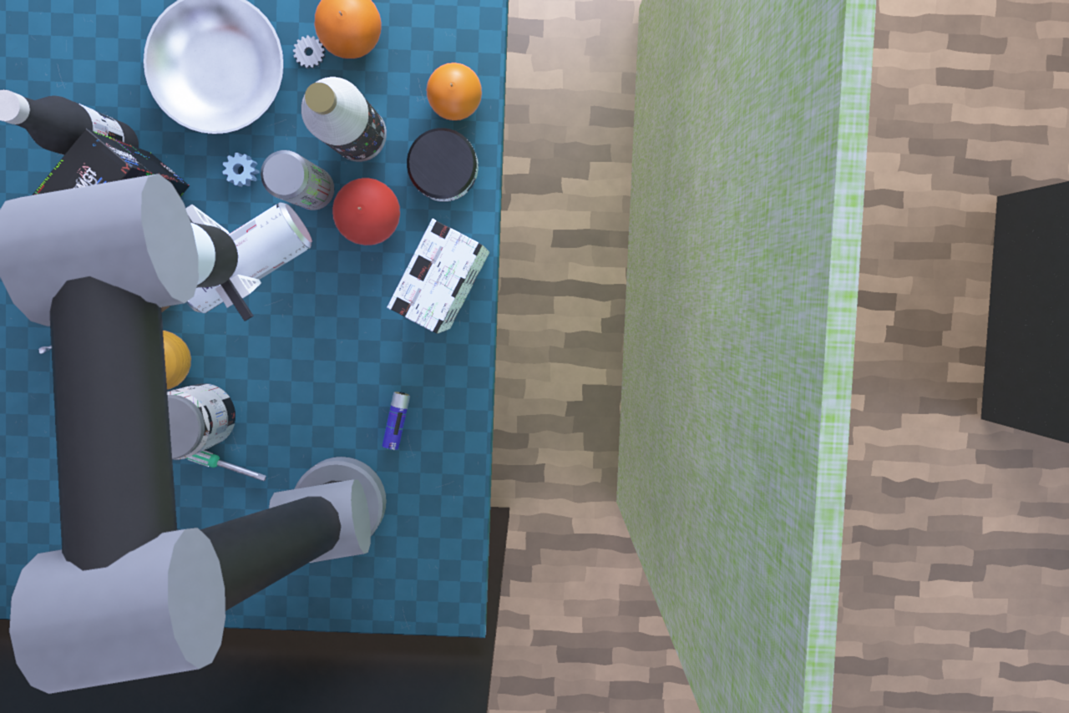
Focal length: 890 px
Does the gap between the lens and the gear @ (303, 48) exceed 200 cm?
Answer:
no
Please compute the straight-line distance between the bowl @ (213, 63) and the battery @ (396, 420). Measure in cm.
Answer:
49.3
what is distance of the battery @ (396, 420) to the camera
Measure in cm.
Answer:
111.1
